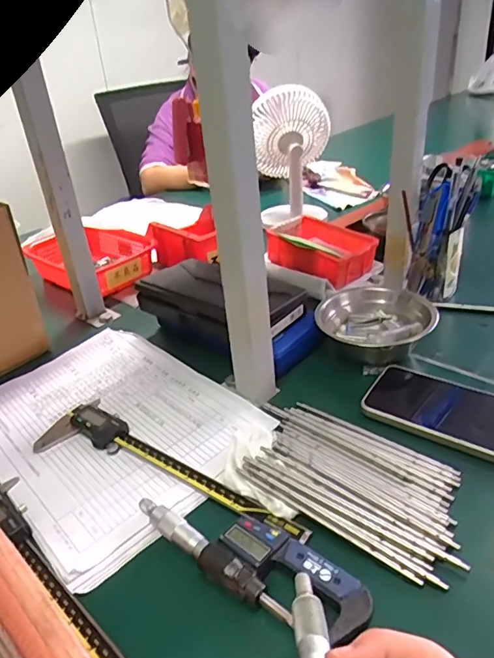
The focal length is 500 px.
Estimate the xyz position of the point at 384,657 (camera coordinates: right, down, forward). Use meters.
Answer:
(0.066, 0.159, 0.243)

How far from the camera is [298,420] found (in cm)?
47.9

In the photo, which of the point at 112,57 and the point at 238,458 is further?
the point at 112,57

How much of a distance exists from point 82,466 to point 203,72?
348 mm

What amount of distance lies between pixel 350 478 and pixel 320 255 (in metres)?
0.36

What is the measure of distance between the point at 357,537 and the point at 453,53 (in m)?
1.81

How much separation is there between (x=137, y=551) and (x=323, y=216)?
72.5 centimetres

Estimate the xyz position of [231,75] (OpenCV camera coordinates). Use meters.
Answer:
(-0.011, -0.179, 0.354)

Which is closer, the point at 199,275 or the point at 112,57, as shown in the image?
the point at 199,275

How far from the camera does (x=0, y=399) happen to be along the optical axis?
55.6cm

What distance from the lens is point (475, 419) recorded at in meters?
0.49

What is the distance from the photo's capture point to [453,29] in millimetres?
1581

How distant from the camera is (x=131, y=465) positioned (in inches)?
17.95

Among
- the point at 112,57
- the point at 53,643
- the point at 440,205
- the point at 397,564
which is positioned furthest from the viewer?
the point at 112,57

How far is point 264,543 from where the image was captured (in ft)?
1.18

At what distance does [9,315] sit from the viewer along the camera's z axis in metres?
0.58

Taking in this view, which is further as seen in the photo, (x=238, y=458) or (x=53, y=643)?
(x=238, y=458)

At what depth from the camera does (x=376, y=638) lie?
0.816 feet

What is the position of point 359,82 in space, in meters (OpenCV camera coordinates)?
(0.367, -0.806, 1.641)

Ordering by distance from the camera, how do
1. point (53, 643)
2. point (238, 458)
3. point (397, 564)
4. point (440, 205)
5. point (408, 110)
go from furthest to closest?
point (440, 205) > point (408, 110) > point (238, 458) > point (397, 564) > point (53, 643)

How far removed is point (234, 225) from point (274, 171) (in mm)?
542

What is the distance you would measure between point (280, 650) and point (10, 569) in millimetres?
172

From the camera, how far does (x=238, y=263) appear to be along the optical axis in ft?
1.43
